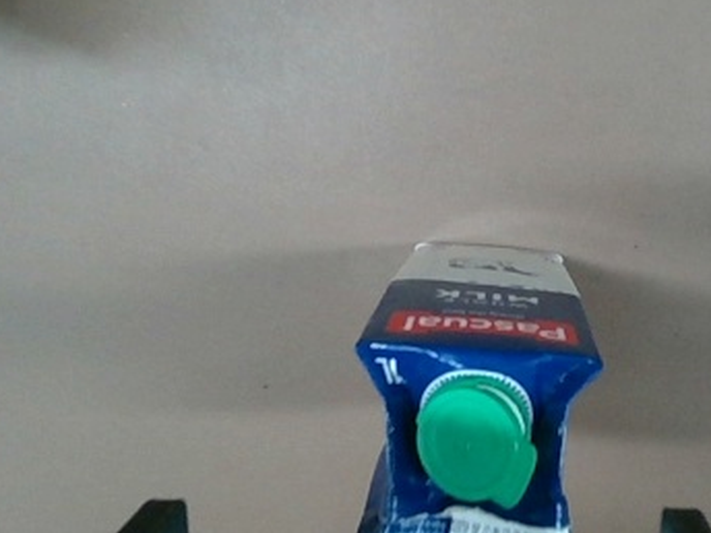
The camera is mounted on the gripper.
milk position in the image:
(482, 418)
